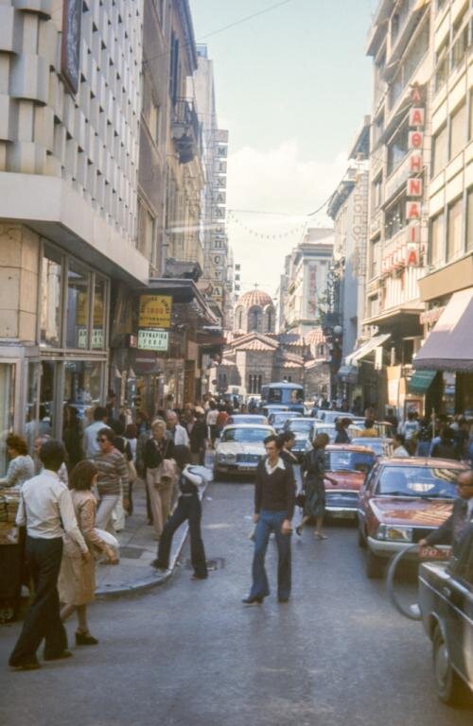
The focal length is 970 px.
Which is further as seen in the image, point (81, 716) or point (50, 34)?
point (50, 34)

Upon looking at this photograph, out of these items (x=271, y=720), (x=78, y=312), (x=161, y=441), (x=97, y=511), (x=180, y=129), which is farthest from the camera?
(x=180, y=129)

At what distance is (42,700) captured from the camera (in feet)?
22.9

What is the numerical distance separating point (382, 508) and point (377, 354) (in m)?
34.4

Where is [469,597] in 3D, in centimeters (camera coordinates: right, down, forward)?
(153, 154, 634)

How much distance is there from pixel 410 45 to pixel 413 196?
8.62 m

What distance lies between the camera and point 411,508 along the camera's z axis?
12.5 metres

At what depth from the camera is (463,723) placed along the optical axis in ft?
21.8

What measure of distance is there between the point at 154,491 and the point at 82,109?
7.43 meters

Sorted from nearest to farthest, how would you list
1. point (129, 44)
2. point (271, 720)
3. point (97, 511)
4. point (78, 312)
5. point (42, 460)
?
point (271, 720) → point (42, 460) → point (97, 511) → point (78, 312) → point (129, 44)

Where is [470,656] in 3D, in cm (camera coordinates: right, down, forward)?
(151, 189, 623)

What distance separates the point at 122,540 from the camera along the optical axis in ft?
47.9

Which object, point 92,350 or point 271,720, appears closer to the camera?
point 271,720

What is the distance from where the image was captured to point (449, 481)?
13438 millimetres

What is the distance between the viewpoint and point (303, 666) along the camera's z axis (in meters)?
7.98

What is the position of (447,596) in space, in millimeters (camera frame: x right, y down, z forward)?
(1507, 1662, 6887)

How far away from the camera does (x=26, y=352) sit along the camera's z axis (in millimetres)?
13805

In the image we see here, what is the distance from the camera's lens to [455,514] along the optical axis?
8.48 meters

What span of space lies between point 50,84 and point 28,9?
1146mm

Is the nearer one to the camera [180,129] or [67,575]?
[67,575]

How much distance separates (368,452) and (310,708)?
12770 millimetres

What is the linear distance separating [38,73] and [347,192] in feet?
190

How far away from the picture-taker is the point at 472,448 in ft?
61.6
